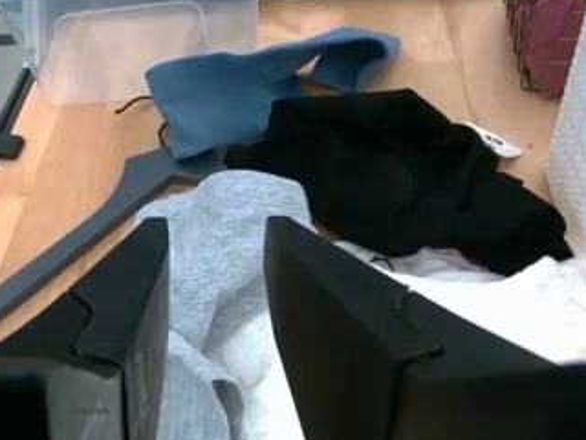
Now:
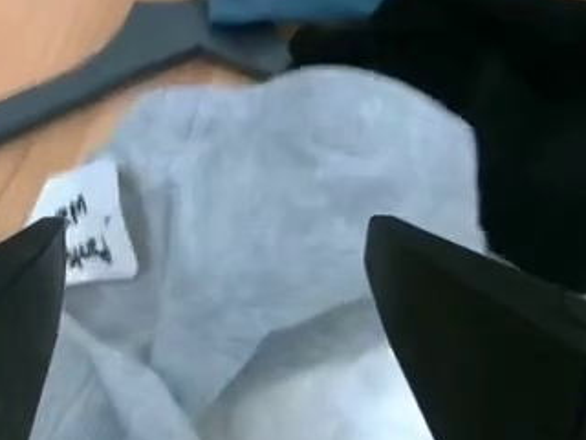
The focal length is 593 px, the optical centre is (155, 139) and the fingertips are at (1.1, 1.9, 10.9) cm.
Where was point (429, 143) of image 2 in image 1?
[274, 194]
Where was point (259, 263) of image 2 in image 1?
[207, 266]
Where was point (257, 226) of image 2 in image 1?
[203, 251]
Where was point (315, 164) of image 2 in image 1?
[222, 215]
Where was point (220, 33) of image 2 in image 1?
[183, 164]
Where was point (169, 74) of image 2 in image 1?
[158, 197]
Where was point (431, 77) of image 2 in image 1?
[303, 161]
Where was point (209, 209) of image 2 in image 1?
[182, 251]
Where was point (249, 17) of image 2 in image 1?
[198, 150]
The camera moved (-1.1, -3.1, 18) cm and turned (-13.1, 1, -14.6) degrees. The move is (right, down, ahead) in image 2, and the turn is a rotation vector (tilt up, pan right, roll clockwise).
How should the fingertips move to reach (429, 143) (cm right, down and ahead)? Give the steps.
In image 1: (274, 194)
Lens distortion: small
Without the rotation = (274, 194) rotated by (13.1, -1, 14.6) degrees = (263, 86)
Shift in x = 263 - 429 = -166 px
Pixels from centre = 263 - 155 = 108 px
Depth = (focal length * move right - pixels from centre * move ahead) / shift = (593 * (-1.1) - 108 * 18) / (-166) = (-652.3 - 1944) / (-166) = -2596.3 / (-166) = 15.6 cm
Right of the camera = (x - centre x) * depth / focal length = (429 - 155) * 15.6 / 593 = 7.2 cm
Down from the camera = (y - centre y) * depth / focal length = (143 - 139) * 15.6 / 593 = 0.1 cm
From the fingertips = (right, down, depth) - fingertips = (7.2, 0.1, 15.6) - (1.1, 1.9, 10.9) = (6.1, -1.8, 4.7) cm
Would closing now pinch that exact spot? no
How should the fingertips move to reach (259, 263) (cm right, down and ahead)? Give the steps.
In image 1: (207, 266)
Lens distortion: small
Without the rotation = (207, 266) rotated by (13.1, -1, 14.6) degrees = (180, 137)
Shift in y = 137 - 263 = -126 px
Pixels from centre = 137 - 139 = -2 px
Depth = (focal length * move down - pixels from centre * move ahead) / shift = (593 * (-3.1) - (-2) * 18) / (-126) = (-1838.3 - (-36)) / (-126) = -1802.3 / (-126) = 14.3 cm
Right of the camera = (x - centre x) * depth / focal length = (259 - 155) * 14.3 / 593 = 2.5 cm
Down from the camera = (y - centre y) * depth / focal length = (263 - 139) * 14.3 / 593 = 3.0 cm
From the fingertips = (right, down, depth) - fingertips = (2.5, 3.0, 14.3) - (1.1, 1.9, 10.9) = (1.4, 1.1, 3.4) cm
Would closing now pinch that exact spot? no
